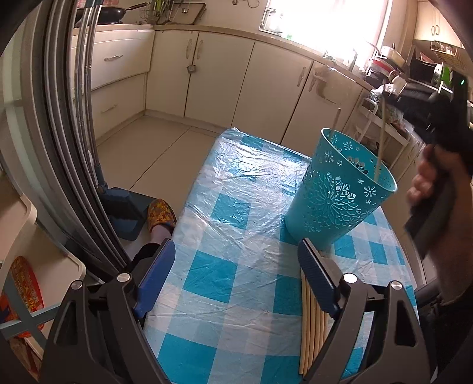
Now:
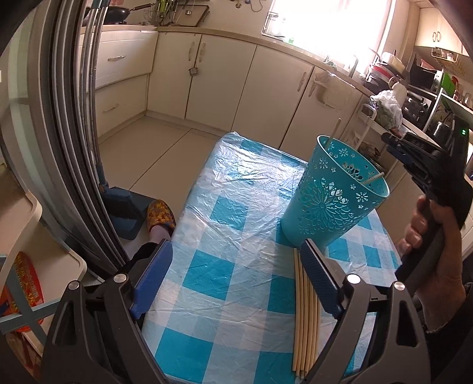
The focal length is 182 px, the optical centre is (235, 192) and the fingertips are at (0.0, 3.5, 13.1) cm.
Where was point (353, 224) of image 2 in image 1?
[360, 220]
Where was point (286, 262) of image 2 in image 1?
[291, 261]
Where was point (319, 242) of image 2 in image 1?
[324, 239]
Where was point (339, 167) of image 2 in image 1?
[346, 160]
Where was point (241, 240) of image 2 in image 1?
[244, 239]
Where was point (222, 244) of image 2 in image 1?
[223, 243]
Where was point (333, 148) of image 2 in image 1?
[338, 141]
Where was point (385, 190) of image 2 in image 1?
[392, 184]
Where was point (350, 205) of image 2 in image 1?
[358, 201]
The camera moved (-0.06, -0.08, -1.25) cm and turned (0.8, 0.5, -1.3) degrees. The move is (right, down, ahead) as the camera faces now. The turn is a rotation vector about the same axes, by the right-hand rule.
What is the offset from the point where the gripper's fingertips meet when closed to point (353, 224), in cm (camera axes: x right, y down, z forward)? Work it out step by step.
In image 1: (360, 220)
Lens distortion: too large to triangulate
Depth ~ 21.2 cm
Right of the camera ~ 16.5 cm
Down from the camera ~ 4.5 cm
Offset = (right, down, depth) - fingertips = (16.5, 4.5, 21.2) - (0.0, 3.5, 13.1) = (16.5, 1.0, 8.1) cm
Is that point where the fingertips would close? no
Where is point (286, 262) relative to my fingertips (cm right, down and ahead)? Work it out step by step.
In image 1: (291, 261)
Lens distortion: small
Corrected for the turn = (291, 261) rotated by (-0.8, -0.5, 1.3) degrees = (288, 265)
Parallax in y = 265 - 262 = 3 px, too small to triangulate
Depth ~ 25.5 cm
Right of the camera ~ 7.9 cm
Down from the camera ~ 10.8 cm
Offset = (right, down, depth) - fingertips = (7.9, 10.8, 25.5) - (0.0, 3.5, 13.1) = (7.9, 7.3, 12.4) cm
Is that point where the fingertips would close? no
